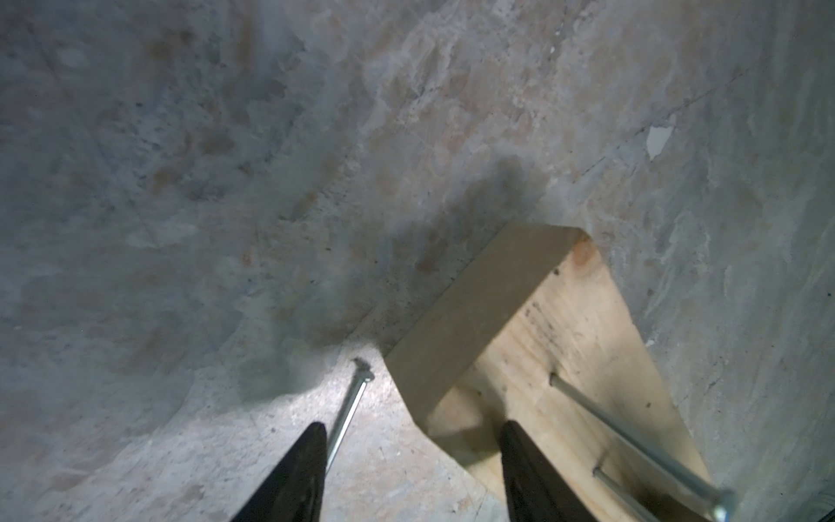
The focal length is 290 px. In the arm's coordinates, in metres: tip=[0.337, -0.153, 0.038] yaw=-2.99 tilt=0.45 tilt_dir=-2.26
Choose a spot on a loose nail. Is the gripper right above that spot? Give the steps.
Loose nail: pixel (345, 413)
Where the gripper would land: (388, 382)
Error right in the picture ≈ -0.018 m
Error up in the picture ≈ -0.008 m
Picture right, in the arm's axes = (cos(yaw), sin(yaw)) = (cos(-2.99), sin(-2.99)) = (-0.989, -0.151)
Picture up, in the arm's axes = (-sin(yaw), cos(yaw)) = (0.151, -0.989)
Move = error right × picture right + error up × picture up = -0.018 × (-0.989, -0.151) + (-0.008) × (0.151, -0.989) = (0.017, 0.011) m
Goal = tip + move = (0.337, -0.153) + (0.017, 0.011) = (0.354, -0.142) m
Length of the move = √(0.017² + 0.011²) = 0.02025 m
Lined up (within 0.02 m)? 0.02025 ≥ 0.02, so no
